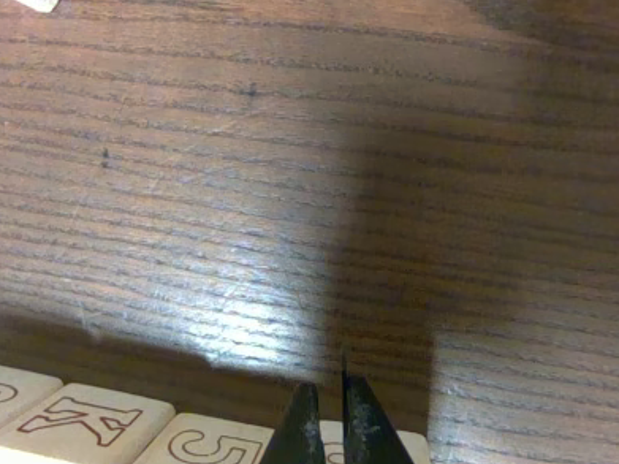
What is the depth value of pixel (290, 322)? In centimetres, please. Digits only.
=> 12
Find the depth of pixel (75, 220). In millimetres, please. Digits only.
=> 125
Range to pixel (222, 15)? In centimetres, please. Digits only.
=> 11
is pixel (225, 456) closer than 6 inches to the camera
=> yes
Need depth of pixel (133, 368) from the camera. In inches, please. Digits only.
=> 5
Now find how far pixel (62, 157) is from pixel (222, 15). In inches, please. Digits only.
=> 2
